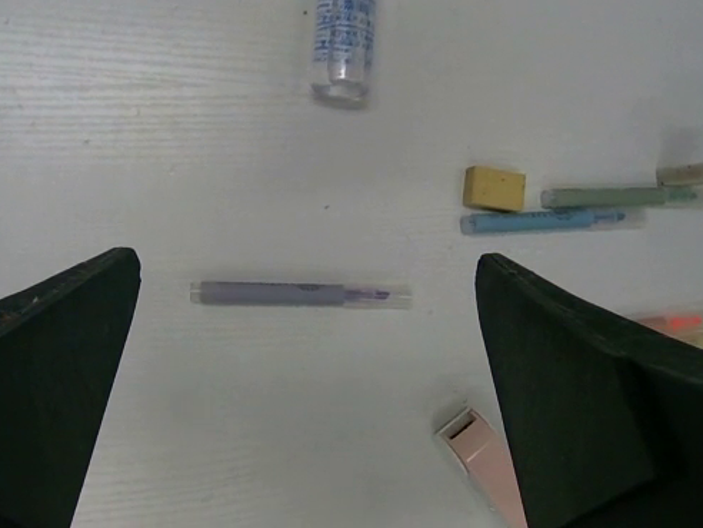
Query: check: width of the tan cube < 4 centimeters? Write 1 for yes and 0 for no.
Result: 1
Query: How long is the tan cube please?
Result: 3.5 centimeters
